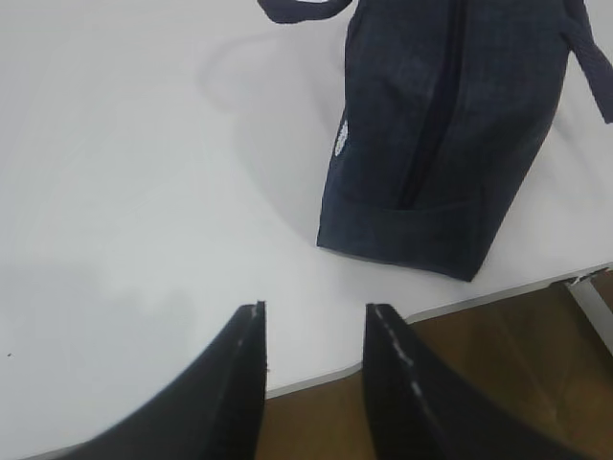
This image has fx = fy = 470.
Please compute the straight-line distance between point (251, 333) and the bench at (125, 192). 0.365 m
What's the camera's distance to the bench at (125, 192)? 0.428 m
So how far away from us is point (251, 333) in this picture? 0.098 m
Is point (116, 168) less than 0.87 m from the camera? Yes
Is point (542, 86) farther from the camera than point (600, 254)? No
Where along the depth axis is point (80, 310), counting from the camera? 0.361 m
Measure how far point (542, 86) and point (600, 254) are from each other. 0.199 m
